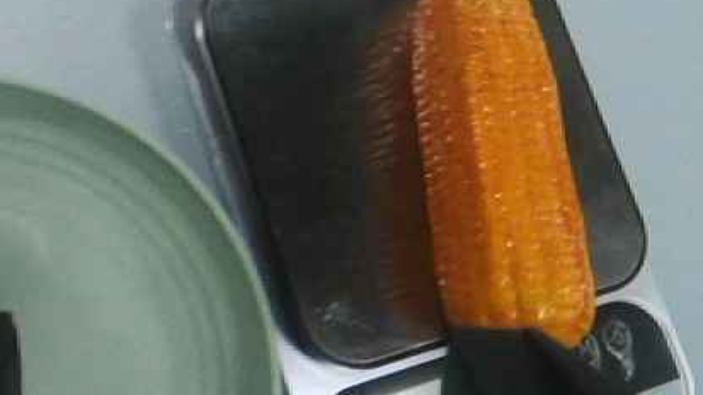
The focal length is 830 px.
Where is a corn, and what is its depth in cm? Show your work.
Pixel: (506, 215)
Opposite edges: (423, 160), (564, 136)
Span in pixels = √((564 - 423)² + (160 - 136)²) = 143 px
Actual span ≈ 4.3 cm
Depth = focal length · actual span / span in pixels = 830 · 4.3 / 143 = 25.0 cm
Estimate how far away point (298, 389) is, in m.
0.269
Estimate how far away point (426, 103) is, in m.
0.273
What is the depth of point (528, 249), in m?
0.243
